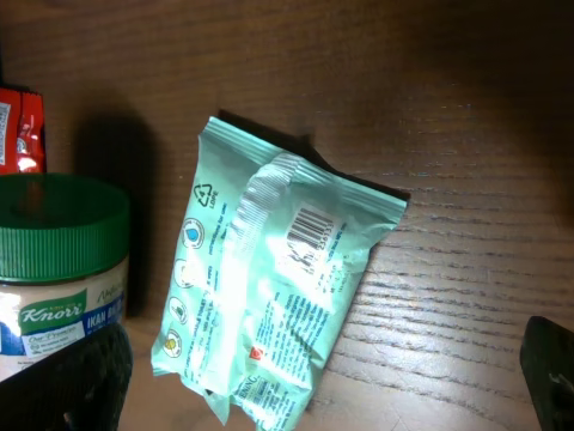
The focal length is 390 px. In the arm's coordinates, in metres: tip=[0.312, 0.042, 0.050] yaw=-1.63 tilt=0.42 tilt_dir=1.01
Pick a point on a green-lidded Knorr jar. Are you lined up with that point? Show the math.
Green-lidded Knorr jar: at (37, 225)
Spot straight below the gripper: (379, 268)
Offset right in the image: about -0.120 m
Offset up in the image: about 0.017 m
Image right, in the arm's axes = (cos(yaw), sin(yaw)) = (cos(-1.63), sin(-1.63)) = (-0.059, -0.998)
Image up, in the arm's axes = (-sin(yaw), cos(yaw)) = (0.998, -0.059)
Move = offset right * image right + offset up * image up = -0.120 * (-0.059, -0.998) + 0.017 * (0.998, -0.059) = (0.024, 0.119) m
Target = tip + move = (0.312, 0.042) + (0.024, 0.119) = (0.336, 0.161) m
Distance to move = sqrt(0.024^2 + 0.119^2) = 0.121 m
Lined up (within 0.02 m)? 0.121 >= 0.02, so no
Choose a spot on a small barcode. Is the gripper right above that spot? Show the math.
Small barcode: at (311, 229)
Spot straight below the gripper: (379, 268)
Offset right in the image: about -0.021 m
Offset up in the image: about 0.018 m
Image right, in the arm's axes = (cos(yaw), sin(yaw)) = (cos(-1.63), sin(-1.63)) = (-0.059, -0.998)
Image up, in the arm's axes = (-sin(yaw), cos(yaw)) = (0.998, -0.059)
Move = offset right * image right + offset up * image up = -0.021 * (-0.059, -0.998) + 0.018 * (0.998, -0.059) = (0.019, 0.020) m
Target = tip + move = (0.312, 0.042) + (0.019, 0.020) = (0.331, 0.062) m
Distance to move = sqrt(0.019^2 + 0.020^2) = 0.028 m
Lined up (within 0.02 m)? 0.028 >= 0.02, so no
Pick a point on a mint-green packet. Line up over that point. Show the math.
Mint-green packet: at (284, 226)
Spot straight below the gripper: (379, 268)
Offset right in the image: about -0.031 m
Offset up in the image: about 0.018 m
Image right, in the arm's axes = (cos(yaw), sin(yaw)) = (cos(-1.63), sin(-1.63)) = (-0.059, -0.998)
Image up, in the arm's axes = (-sin(yaw), cos(yaw)) = (0.998, -0.059)
Move = offset right * image right + offset up * image up = -0.031 * (-0.059, -0.998) + 0.018 * (0.998, -0.059) = (0.020, 0.030) m
Target = tip + move = (0.312, 0.042) + (0.020, 0.030) = (0.332, 0.072) m
Distance to move = sqrt(0.020^2 + 0.030^2) = 0.036 m
Lined up before moving (within 0.02 m)? 0.036 >= 0.02, so no
